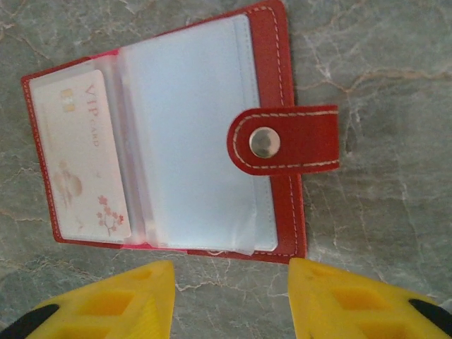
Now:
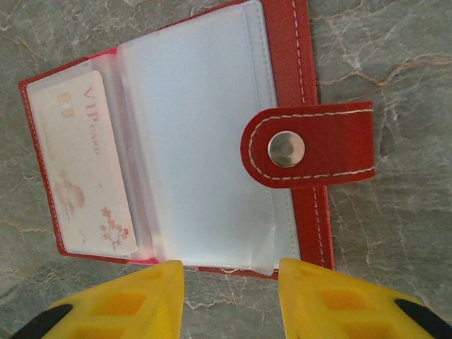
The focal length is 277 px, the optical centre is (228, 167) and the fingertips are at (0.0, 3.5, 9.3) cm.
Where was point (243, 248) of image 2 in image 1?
[227, 232]
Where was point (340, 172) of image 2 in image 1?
[309, 163]
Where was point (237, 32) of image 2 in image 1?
[227, 42]
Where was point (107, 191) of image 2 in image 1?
[105, 181]
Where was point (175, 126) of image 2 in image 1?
[169, 122]
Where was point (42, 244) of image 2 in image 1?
[36, 233]
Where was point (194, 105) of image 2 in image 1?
[187, 103]
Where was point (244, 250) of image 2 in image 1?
[228, 233]
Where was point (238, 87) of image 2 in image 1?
[226, 89]
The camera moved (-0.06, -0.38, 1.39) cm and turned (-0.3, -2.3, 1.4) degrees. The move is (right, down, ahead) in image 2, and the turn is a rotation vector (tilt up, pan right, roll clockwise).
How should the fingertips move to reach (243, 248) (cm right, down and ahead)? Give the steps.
In image 1: (227, 232)
Lens distortion: small
Without the rotation = (227, 232) rotated by (0.3, 2.3, -1.4) degrees = (240, 230)
Shift in y = 230 - 248 = -18 px
Pixels from centre = 230 - 167 = 63 px
Depth = (focal length * move down - pixels from centre * move ahead) / shift = (277 * (-0.38) - 63 * 1.39) / (-18) = (-105.26 - 87.57) / (-18) = -192.83 / (-18) = 10.7 cm
Right of the camera = (x - centre x) * depth / focal length = (243 - 228) * 10.7 / 277 = 0.6 cm
Down from the camera = (y - centre y) * depth / focal length = (248 - 167) * 10.7 / 277 = 3.1 cm
Offset = (right, down, depth) - fingertips = (0.6, 3.1, 10.7) - (0.0, 3.5, 9.3) = (0.6, -0.4, 1.4) cm
Would closing now pinch that exact spot? maybe
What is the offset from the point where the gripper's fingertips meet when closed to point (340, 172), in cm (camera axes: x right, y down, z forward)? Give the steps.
In image 1: (309, 163)
Lens distortion: small
Without the rotation = (309, 163) rotated by (0.3, 2.3, -1.4) degrees = (321, 159)
Shift in x = 321 - 340 = -19 px
Pixels from centre = 321 - 228 = 93 px
Depth = (focal length * move right - pixels from centre * move ahead) / shift = (277 * (-0.06) - 93 * 1.39) / (-19) = (-16.62 - 129.27) / (-19) = -145.89 / (-19) = 7.7 cm
Right of the camera = (x - centre x) * depth / focal length = (340 - 228) * 7.7 / 277 = 3.1 cm
Down from the camera = (y - centre y) * depth / focal length = (172 - 167) * 7.7 / 277 = 0.1 cm
Offset = (right, down, depth) - fingertips = (3.1, 0.1, 7.7) - (0.0, 3.5, 9.3) = (3.1, -3.4, -1.6) cm
Would closing now pinch that exact spot? no
